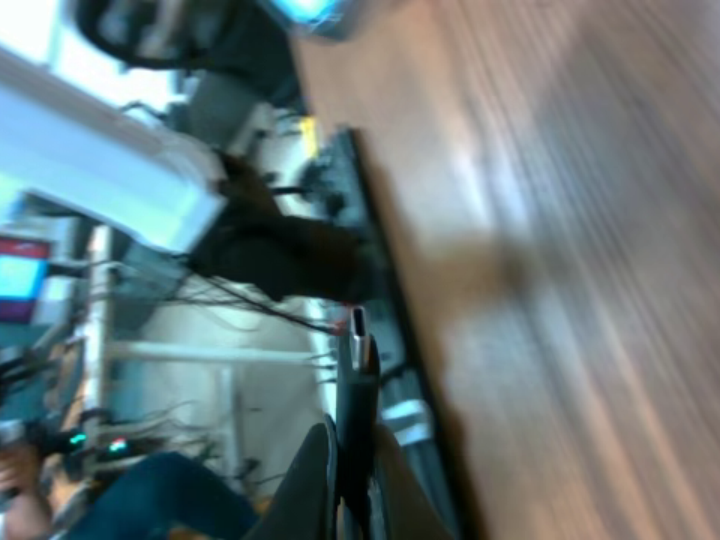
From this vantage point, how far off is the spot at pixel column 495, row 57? 13.6 inches
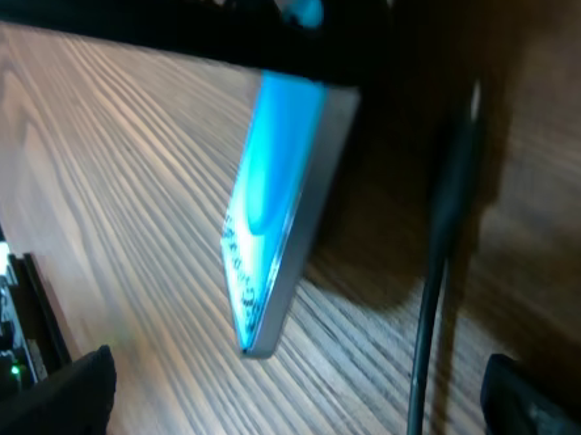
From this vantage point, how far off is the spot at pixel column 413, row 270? 4.5 inches
